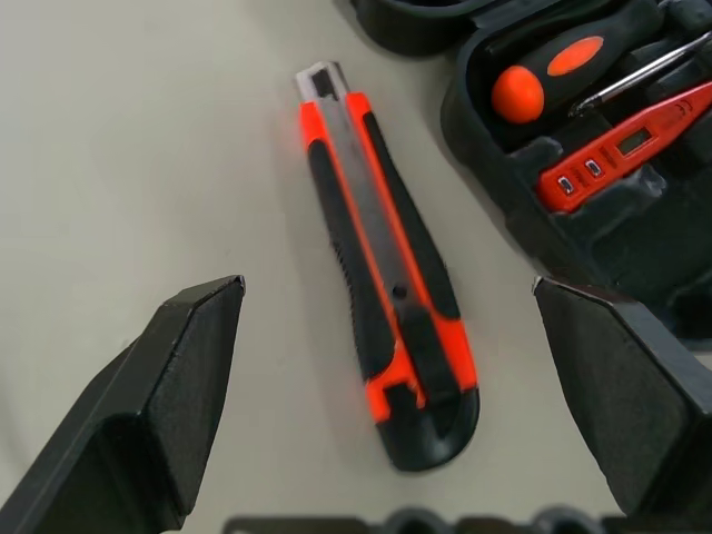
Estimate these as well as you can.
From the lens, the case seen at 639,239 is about 177 mm away.
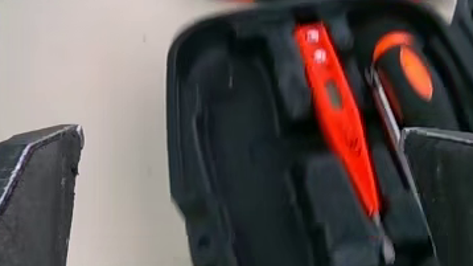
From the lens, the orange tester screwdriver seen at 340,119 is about 234 mm away.
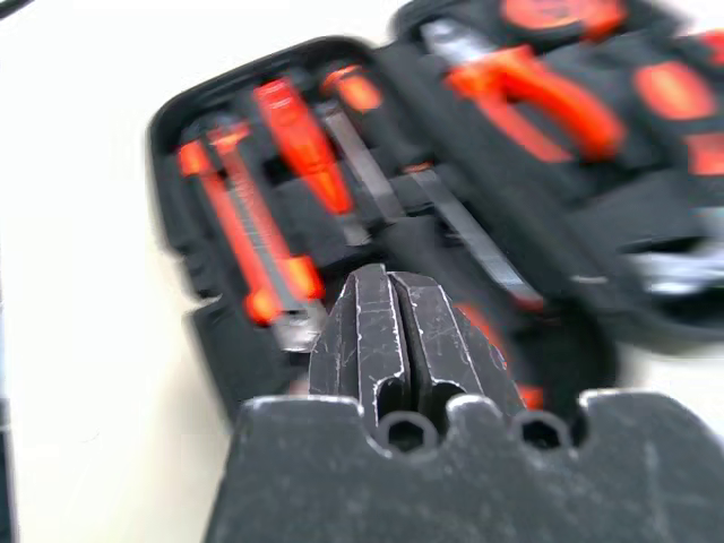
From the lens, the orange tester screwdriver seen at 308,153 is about 232 mm away.
